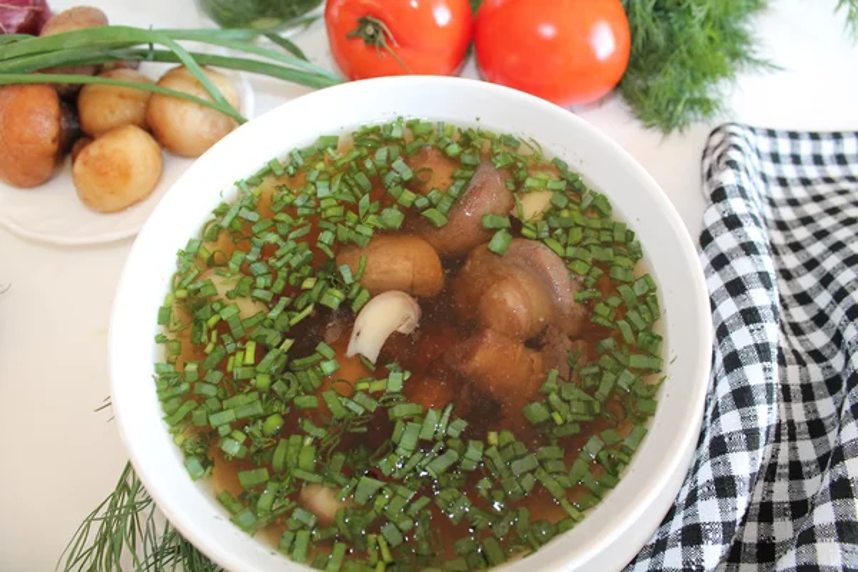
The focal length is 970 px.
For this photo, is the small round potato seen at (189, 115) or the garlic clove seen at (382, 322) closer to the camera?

The garlic clove.

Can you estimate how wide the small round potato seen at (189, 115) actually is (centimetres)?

3.5 cm.

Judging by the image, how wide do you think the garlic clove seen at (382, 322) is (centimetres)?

1.2 cm.

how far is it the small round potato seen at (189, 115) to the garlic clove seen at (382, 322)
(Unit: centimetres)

12.3 cm.

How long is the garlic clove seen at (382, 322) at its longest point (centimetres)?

2.7 cm.

